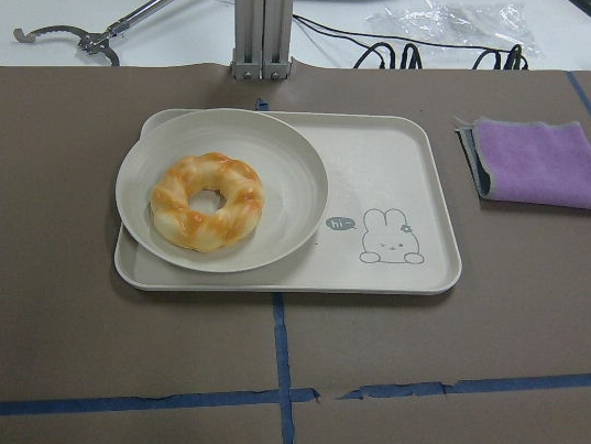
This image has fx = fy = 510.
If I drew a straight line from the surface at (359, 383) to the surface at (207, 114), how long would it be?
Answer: 31cm
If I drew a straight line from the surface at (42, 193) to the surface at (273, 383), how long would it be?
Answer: 29cm
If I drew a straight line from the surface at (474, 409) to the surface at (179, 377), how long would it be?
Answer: 23cm
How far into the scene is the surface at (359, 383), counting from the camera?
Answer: 41cm
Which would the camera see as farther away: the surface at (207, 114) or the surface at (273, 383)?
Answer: the surface at (207, 114)
